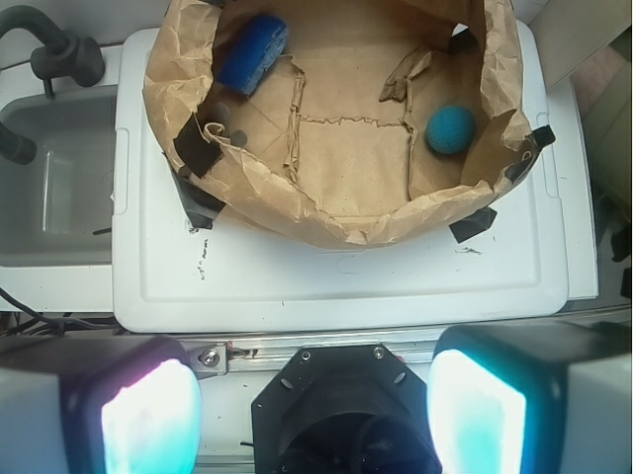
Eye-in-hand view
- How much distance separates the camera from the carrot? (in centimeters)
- This photo doesn't show any carrot.
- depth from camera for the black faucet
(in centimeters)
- Measured from the camera, the black faucet is 27.6 cm away.
